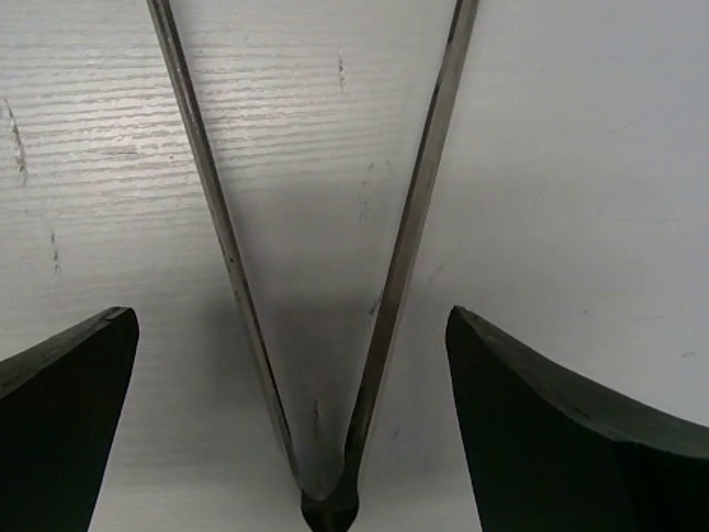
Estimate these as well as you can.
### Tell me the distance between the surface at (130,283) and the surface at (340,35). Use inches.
4.2 in.

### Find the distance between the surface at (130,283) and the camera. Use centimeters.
19.2 cm.

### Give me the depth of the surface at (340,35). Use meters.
0.190 m.

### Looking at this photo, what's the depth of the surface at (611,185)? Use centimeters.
21.0 cm.

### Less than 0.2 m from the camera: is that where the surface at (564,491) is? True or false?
True.

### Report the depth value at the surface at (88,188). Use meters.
0.185 m.

